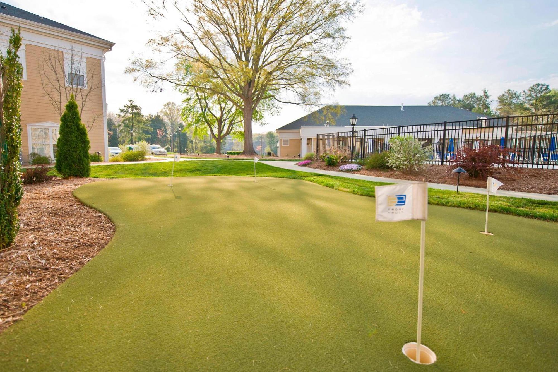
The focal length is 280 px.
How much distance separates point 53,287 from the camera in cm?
250

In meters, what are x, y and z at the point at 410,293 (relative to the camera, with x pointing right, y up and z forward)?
(1.10, -0.90, 2.36)

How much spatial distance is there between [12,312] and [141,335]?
3.64 feet

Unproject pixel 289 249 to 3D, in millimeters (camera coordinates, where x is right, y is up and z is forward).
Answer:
(127, -755, 3346)

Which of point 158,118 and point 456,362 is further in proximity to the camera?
point 158,118

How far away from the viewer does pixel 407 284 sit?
251 centimetres

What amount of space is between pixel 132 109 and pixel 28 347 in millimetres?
54376

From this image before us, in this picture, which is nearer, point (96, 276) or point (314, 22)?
point (96, 276)

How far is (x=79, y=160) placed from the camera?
924cm

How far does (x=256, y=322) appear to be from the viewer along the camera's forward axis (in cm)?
196

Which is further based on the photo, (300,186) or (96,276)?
(300,186)

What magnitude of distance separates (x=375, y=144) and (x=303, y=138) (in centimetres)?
1396

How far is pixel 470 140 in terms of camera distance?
10.6 metres

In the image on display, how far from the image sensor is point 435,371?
61.0 inches

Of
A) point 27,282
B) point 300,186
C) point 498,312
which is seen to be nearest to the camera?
point 498,312

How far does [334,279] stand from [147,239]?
2473 mm

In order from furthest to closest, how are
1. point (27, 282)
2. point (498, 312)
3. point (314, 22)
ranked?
point (314, 22)
point (27, 282)
point (498, 312)

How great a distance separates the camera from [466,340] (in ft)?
5.87

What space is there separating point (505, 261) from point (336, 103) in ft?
71.2

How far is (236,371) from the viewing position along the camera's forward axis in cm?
152

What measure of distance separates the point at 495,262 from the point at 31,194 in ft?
28.2

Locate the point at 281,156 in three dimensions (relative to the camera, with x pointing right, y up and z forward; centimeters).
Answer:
(34, 334, 3250)

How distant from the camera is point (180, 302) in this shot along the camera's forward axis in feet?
7.23
